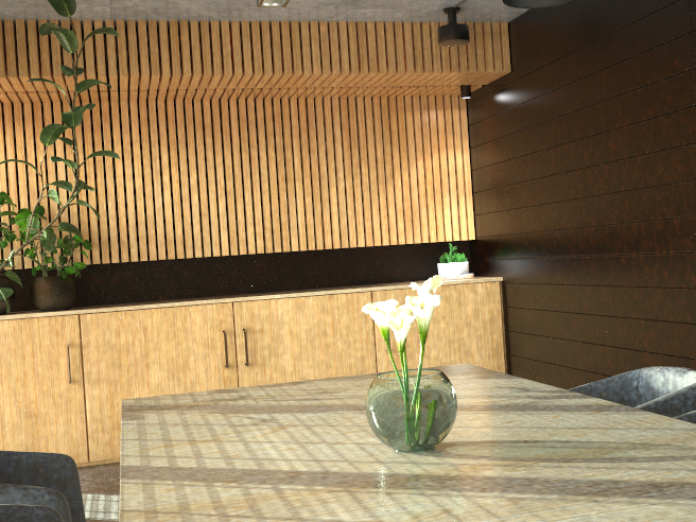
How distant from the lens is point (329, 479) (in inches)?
105

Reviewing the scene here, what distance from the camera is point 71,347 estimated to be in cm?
776

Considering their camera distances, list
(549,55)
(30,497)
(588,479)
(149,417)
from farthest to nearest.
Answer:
(549,55)
(149,417)
(30,497)
(588,479)

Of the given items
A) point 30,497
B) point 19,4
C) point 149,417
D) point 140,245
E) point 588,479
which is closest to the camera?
point 588,479

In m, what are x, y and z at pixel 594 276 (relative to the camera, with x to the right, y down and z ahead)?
(1.83, 0.11, 6.89)

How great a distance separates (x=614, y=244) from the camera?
656 cm

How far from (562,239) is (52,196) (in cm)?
382

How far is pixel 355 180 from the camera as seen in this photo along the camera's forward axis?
894cm

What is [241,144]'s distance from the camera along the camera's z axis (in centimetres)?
871

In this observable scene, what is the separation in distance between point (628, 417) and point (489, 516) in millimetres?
1238

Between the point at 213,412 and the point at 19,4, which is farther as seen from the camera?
the point at 19,4

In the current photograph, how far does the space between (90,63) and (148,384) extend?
8.59 ft

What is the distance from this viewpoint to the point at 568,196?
23.7ft

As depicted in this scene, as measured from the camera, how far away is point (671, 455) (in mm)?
2624

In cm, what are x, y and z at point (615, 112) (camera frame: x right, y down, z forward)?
(186, -103, 642)

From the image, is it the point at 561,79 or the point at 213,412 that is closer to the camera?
the point at 213,412

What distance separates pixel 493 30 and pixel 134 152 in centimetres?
335

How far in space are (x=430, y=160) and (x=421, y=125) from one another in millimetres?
353

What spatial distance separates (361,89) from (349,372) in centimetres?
255

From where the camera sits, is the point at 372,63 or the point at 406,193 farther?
the point at 406,193

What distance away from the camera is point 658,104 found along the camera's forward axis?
5.90 metres

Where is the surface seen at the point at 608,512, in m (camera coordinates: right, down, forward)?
(0.60, 0.58, 2.13)

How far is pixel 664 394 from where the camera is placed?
429 cm
